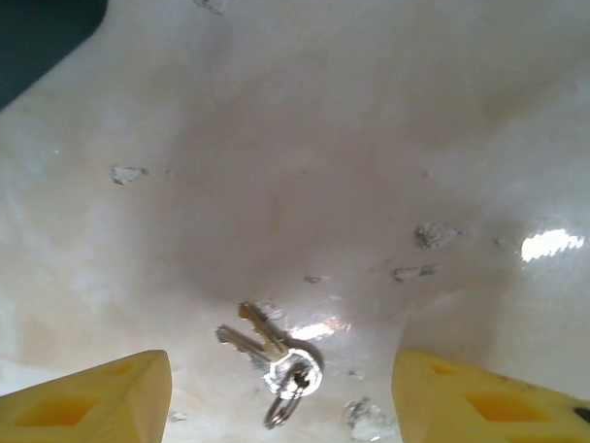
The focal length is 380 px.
(1) Estimate the distance from the camera to the key at (272, 348). In m, please. Round it.
Solution: 0.11 meters
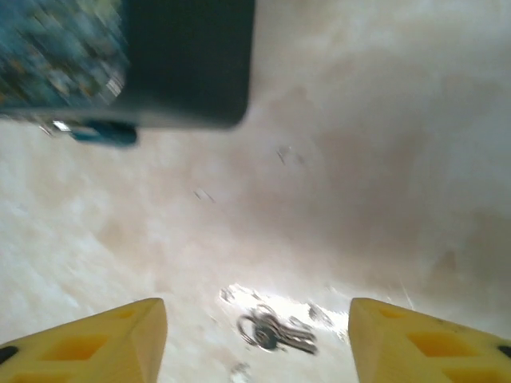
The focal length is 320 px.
(2) Estimate the distance from the camera to the padlock at (104, 132). In m, please. Round it.
Solution: 0.17 meters
